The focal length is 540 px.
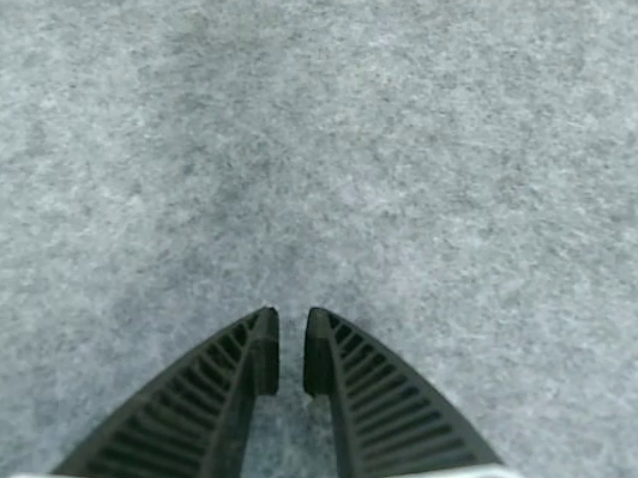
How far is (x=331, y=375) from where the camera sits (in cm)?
10.8

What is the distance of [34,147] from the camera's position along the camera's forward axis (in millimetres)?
165

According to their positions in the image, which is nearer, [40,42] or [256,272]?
[256,272]

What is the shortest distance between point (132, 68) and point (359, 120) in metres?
0.075

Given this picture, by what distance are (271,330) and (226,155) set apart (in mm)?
61

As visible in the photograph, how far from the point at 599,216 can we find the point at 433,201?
4.4cm

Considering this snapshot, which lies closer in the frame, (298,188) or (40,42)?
(298,188)

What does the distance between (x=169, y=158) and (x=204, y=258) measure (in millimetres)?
34

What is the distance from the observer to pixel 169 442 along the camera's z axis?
0.289 ft

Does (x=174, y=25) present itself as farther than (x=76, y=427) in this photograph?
Yes

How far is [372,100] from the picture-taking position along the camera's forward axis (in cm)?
16.0

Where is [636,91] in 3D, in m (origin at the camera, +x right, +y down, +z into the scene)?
(0.092, -0.043, 0.152)

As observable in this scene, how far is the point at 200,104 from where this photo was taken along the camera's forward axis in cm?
16.5

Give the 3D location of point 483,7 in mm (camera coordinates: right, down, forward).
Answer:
(53, -74, 169)

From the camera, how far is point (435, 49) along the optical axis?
0.165 meters

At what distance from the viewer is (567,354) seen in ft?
0.427

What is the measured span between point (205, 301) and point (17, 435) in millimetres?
53

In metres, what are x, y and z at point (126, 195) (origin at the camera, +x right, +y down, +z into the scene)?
(-0.054, -0.012, 0.155)

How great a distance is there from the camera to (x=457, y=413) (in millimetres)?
91

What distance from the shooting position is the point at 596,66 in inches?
6.18

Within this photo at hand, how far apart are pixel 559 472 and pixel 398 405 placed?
0.176ft
